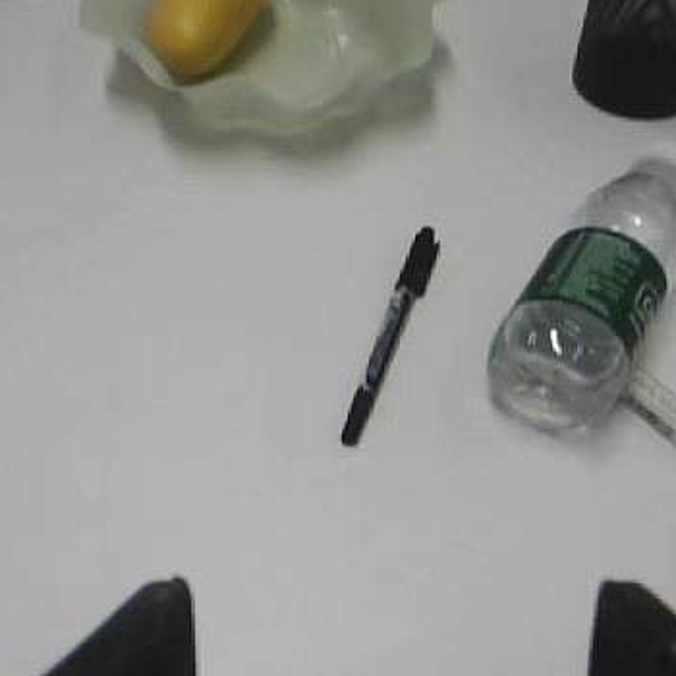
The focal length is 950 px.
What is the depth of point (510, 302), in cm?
48.0
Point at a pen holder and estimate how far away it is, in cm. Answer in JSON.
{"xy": [653, 18], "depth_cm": 52.3}
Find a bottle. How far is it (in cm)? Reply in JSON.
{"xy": [568, 342], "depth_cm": 40.0}
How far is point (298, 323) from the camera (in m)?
0.469
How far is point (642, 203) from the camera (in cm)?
44.9
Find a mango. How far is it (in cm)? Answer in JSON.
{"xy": [207, 4], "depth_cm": 55.1}
